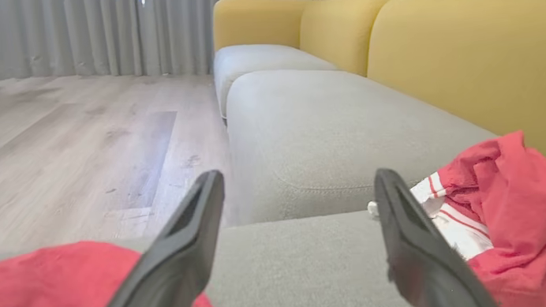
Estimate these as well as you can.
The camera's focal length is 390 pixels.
For this photo, is the spot at pixel (274, 210) or the spot at pixel (443, 13) closer to the camera? spot at pixel (274, 210)
Hey, which is nearer the camera, the spot at pixel (253, 113) or the spot at pixel (340, 227)? spot at pixel (340, 227)
Is the spot at pixel (48, 279) further back in the scene than the spot at pixel (494, 90)? Write 1 for yes and 0 for no. 0
The spot at pixel (222, 301) — depth? I need it in millimetres. Roughly is fine. Leave out the unit. 302
